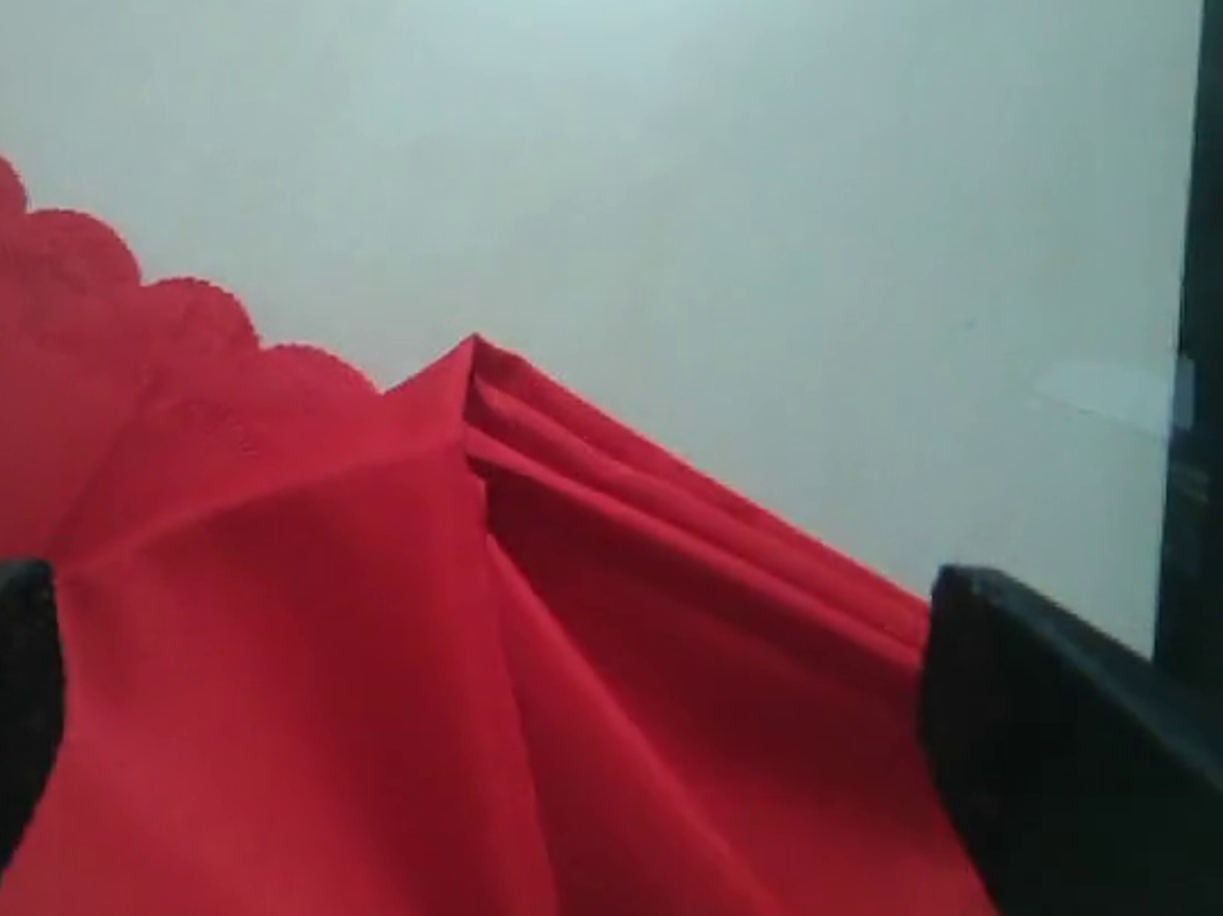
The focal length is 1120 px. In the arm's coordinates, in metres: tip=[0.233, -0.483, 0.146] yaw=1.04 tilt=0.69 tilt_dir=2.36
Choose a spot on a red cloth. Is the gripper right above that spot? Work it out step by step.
Red cloth: pixel (453, 671)
Spot straight below the gripper: (386, 671)
Error right in the picture: about 0.013 m
Error up in the picture: about 0.000 m
Picture right, in the arm's axes = (cos(yaw), sin(yaw)) = (cos(1.04), sin(1.04)) = (0.506, 0.862)
Picture up, in the arm's axes = (-sin(yaw), cos(yaw)) = (-0.862, 0.506)
Move = error right * picture right + error up * picture up = 0.013 * (0.506, 0.862) + 0.000 * (-0.862, 0.506) = (0.007, 0.011) m
Goal = tip + move = (0.233, -0.483) + (0.007, 0.011) = (0.240, -0.472) m
Distance to move = sqrt(0.007^2 + 0.011^2) = 0.013 m
Lined up (within 0.02 m)? 0.013 < 0.02, so yes
